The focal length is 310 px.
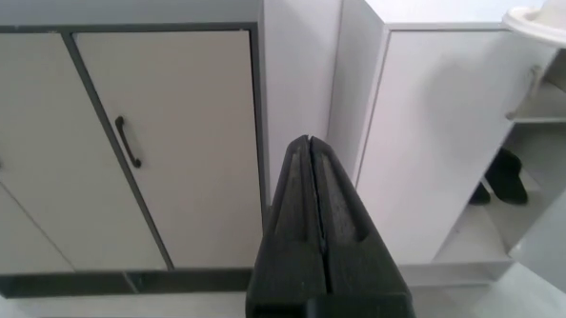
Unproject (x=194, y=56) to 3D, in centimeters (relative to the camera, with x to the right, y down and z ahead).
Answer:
(-10.7, -12.5, 37.9)

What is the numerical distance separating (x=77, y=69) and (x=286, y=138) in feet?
1.540

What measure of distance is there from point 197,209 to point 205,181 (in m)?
0.077

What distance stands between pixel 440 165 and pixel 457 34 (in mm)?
213

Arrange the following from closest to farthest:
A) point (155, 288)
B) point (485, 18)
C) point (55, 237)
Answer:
1. point (485, 18)
2. point (55, 237)
3. point (155, 288)

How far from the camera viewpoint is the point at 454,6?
1.267 ft

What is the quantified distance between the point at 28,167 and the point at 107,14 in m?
0.287

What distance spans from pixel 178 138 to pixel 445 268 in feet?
2.414

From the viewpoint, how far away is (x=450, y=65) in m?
0.387

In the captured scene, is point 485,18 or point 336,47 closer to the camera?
point 485,18

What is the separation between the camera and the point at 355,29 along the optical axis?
1.575 ft

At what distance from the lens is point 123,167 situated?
0.492 m

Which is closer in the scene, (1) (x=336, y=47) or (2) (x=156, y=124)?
(2) (x=156, y=124)

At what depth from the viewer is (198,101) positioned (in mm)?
419

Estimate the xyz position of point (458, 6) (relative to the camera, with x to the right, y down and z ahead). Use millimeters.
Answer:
(220, -192, 386)

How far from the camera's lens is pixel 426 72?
39.4 cm

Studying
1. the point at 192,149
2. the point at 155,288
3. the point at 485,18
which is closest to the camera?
the point at 485,18

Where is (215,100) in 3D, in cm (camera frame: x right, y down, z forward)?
(-9.0, -7.9, 41.8)

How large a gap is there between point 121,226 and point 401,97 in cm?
54.1

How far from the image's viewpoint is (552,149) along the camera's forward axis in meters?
0.611

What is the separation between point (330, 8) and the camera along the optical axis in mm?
574

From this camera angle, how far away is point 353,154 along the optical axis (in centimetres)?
50.4

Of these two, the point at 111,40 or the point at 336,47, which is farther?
the point at 336,47
